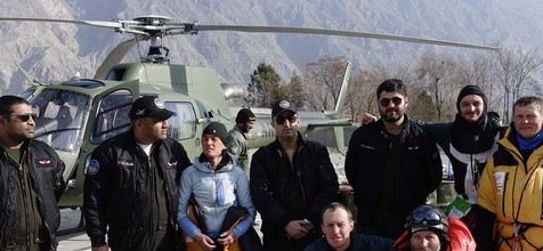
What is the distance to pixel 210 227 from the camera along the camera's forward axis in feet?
13.4

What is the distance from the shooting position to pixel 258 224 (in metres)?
9.29

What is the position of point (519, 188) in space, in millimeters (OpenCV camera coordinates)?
(1508, 384, 3498)

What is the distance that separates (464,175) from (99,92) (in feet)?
16.5

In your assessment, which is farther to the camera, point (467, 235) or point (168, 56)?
point (168, 56)

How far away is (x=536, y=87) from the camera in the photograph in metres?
53.9

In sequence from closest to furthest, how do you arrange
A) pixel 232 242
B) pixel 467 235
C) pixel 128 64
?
pixel 467 235
pixel 232 242
pixel 128 64

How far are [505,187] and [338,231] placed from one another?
1.07 meters

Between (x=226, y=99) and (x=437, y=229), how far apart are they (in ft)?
22.4

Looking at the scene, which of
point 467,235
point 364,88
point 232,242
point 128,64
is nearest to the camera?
point 467,235

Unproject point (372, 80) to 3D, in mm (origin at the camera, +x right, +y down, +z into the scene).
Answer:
(9541, -4260, 55728)

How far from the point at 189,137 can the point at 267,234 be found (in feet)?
13.6

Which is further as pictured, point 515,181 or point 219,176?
point 219,176

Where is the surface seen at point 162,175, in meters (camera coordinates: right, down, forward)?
(-0.74, 0.34, 4.13)

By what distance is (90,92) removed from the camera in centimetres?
761

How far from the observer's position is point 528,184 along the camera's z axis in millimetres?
3473

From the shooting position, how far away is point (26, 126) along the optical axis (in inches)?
150

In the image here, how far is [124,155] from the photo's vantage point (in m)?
4.04

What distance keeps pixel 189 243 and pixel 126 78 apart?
4795 mm

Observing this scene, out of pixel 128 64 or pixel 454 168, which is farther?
pixel 128 64

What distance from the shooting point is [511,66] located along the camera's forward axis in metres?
60.5

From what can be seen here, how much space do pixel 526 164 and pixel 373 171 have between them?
1043mm

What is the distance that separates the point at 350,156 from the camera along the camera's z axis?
4301 mm
